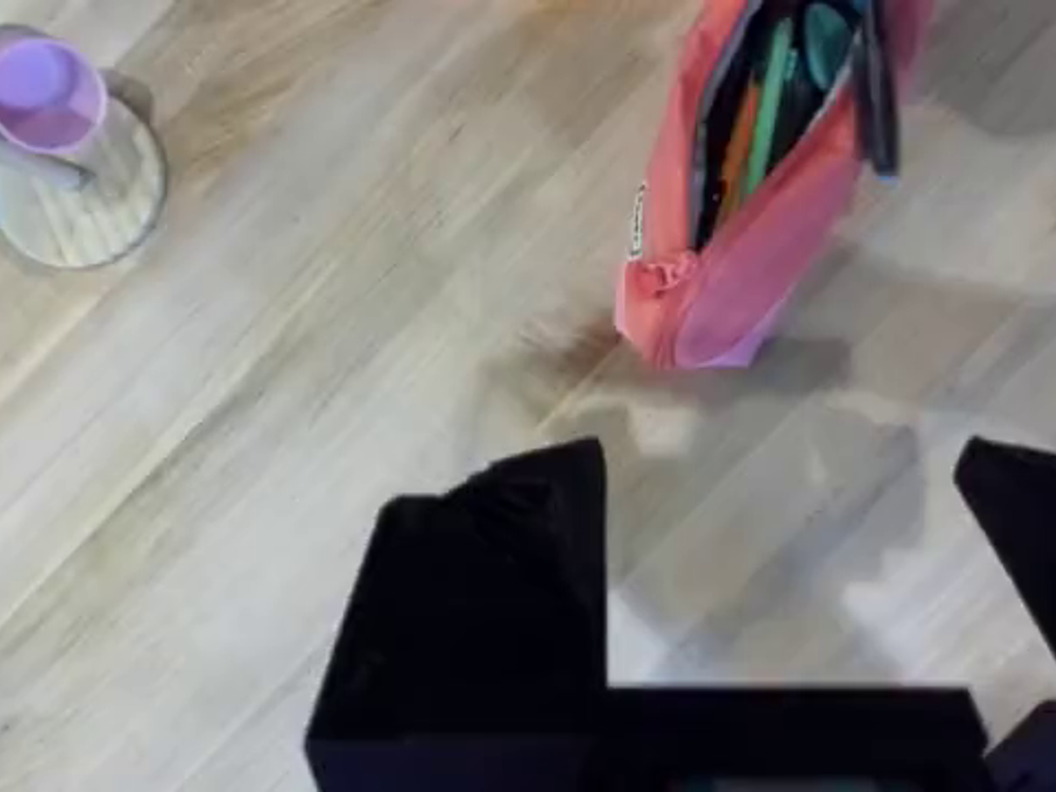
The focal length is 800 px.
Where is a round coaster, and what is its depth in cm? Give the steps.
Location: (75, 229)
Edges: (10, 241), (160, 151)
Size in pixels = √((160 - 10)² + (241 - 151)²) = 175 px
True size ≈ 10.1 cm
Distance from the camera = focal length · true size / size in pixels = 800 · 10.1 / 175 = 46.2 cm
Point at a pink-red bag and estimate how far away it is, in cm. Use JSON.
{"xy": [702, 298], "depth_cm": 35.3}
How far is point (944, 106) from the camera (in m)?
0.424
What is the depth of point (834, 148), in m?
0.343
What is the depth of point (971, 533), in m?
0.420
